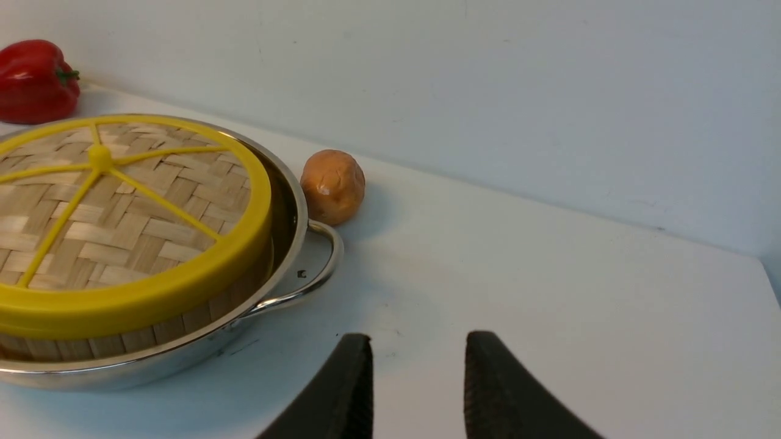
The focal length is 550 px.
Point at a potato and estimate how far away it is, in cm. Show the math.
Position in the image: (332, 177)
Edge pixels: (324, 150), (343, 222)
Size in the image = sqrt((343 - 324)^2 + (222 - 150)^2) = 74 px
Real size ≈ 7.1 cm
Distance = focal length * real size / size in the image = 550 * 7.1 / 74 = 52.8 cm
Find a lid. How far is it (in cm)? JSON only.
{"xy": [131, 188], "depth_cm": 37.5}
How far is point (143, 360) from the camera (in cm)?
32.4
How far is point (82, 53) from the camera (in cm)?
65.1
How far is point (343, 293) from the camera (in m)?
0.475
